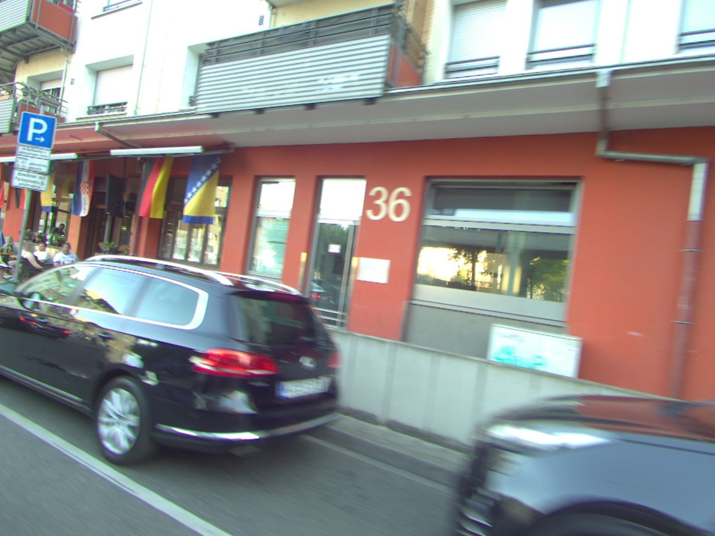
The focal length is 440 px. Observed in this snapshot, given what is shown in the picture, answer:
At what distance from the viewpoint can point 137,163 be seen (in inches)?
463

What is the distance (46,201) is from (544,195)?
1361 cm

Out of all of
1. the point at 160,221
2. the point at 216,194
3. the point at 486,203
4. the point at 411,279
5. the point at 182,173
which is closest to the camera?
the point at 411,279

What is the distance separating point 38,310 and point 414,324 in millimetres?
5072

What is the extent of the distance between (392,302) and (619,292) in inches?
132

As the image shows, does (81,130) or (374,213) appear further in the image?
(81,130)

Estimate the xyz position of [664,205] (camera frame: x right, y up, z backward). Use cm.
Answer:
(398, 78, -566)

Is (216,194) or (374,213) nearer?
(374,213)

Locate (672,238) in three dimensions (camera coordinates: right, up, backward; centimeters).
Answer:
(403, 37, -556)

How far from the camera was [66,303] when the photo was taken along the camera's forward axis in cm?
394

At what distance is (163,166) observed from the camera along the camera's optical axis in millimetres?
10523

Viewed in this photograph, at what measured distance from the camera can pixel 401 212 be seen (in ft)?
24.7

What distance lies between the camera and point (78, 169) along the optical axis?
41.2ft

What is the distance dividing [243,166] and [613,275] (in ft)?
23.9

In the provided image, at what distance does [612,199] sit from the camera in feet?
19.6

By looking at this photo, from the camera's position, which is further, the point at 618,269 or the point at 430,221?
the point at 430,221

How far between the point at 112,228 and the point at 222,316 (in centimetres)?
1104

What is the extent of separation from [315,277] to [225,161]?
3.41m

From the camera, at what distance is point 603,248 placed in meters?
5.96

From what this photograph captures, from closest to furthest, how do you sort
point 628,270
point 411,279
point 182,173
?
point 628,270
point 411,279
point 182,173

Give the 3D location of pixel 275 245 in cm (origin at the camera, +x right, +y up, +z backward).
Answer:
(-168, 43, -918)

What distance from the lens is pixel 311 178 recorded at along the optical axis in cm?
859

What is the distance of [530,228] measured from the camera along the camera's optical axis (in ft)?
21.6
